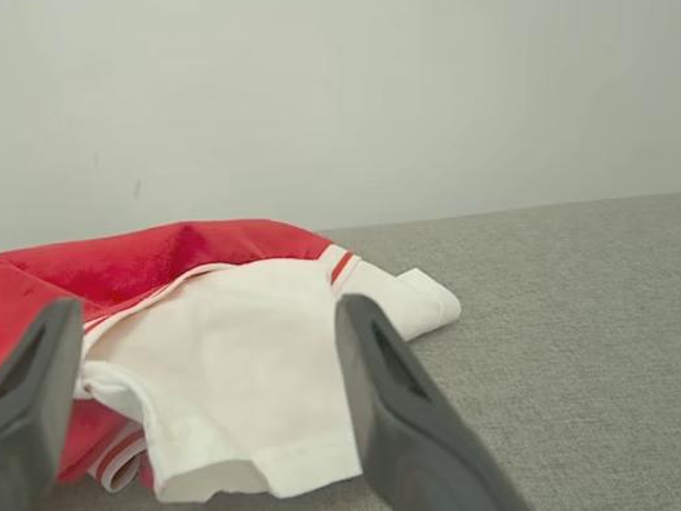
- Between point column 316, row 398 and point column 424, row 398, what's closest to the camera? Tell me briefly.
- Point column 424, row 398, it seems.
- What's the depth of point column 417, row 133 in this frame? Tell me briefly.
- Approximately 58.1 cm.
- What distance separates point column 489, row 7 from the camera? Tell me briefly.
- 54.1 cm from the camera.
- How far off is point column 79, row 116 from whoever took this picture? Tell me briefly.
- Approximately 53.5 cm.
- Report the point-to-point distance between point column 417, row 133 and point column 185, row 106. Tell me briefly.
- 20.8 cm or so.
